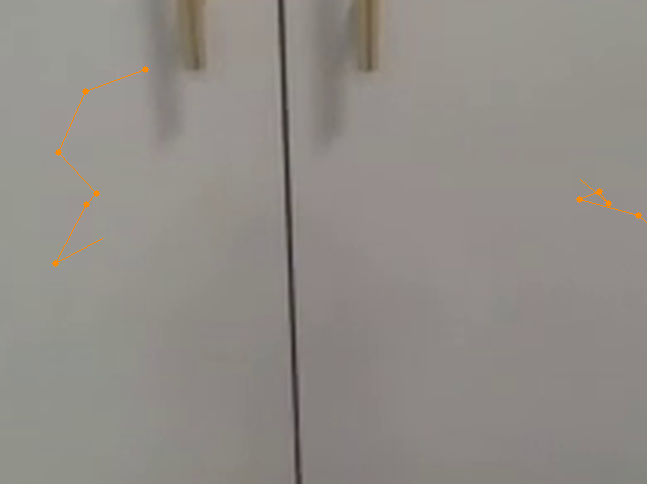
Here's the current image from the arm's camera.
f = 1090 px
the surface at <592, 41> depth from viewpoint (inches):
21
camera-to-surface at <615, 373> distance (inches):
25
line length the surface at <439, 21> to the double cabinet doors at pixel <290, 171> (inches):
4
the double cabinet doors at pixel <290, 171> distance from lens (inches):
22
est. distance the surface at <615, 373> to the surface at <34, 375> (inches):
13
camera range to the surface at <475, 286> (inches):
24
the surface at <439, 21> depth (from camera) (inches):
21
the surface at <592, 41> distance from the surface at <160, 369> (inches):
12
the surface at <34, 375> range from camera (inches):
25
